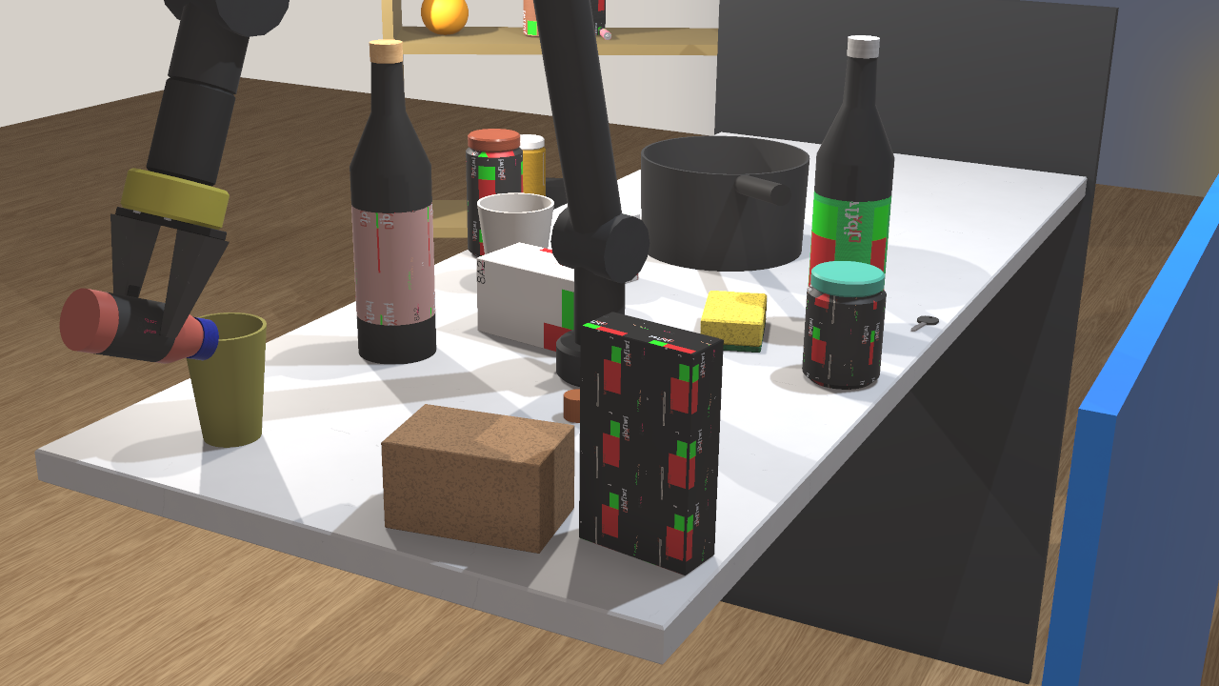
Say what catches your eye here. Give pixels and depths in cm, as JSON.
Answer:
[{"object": "cup", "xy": [231, 381], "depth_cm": 122.4}, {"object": "bottle", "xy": [130, 329], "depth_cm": 100.3}]

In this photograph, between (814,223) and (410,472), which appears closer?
(410,472)

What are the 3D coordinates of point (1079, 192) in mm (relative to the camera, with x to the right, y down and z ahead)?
(671, -214, 2133)

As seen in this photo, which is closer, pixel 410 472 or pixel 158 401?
pixel 410 472

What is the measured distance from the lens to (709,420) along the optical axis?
103.6cm

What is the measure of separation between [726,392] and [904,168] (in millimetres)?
938

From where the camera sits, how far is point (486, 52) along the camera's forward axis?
8.196 ft

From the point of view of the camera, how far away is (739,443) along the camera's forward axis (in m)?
1.272

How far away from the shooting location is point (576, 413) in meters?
1.305

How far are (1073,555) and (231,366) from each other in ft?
2.275

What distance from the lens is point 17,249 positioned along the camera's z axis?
465.8 centimetres

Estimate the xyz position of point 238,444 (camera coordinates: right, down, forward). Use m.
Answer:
(-0.311, 0.085, 1.251)

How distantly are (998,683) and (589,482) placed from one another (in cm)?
159.5

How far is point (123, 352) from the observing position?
1.010 m

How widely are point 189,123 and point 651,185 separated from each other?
0.798m

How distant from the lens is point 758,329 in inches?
57.76

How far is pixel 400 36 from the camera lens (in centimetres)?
255.1

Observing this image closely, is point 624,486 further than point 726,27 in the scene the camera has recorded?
No
